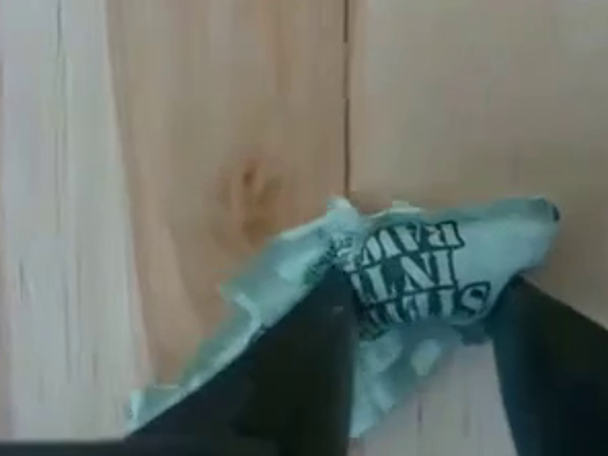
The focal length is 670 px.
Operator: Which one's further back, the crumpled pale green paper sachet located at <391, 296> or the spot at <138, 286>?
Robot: spot at <138, 286>
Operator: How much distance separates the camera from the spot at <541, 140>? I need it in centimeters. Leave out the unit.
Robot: 10.0
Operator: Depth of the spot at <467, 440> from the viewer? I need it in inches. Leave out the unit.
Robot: 4.6
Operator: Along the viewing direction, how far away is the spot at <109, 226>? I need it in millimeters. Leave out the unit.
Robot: 121
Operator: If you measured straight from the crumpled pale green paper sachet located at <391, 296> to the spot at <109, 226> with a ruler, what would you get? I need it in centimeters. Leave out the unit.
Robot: 5.3
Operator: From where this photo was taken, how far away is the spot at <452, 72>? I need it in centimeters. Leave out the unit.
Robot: 10.0
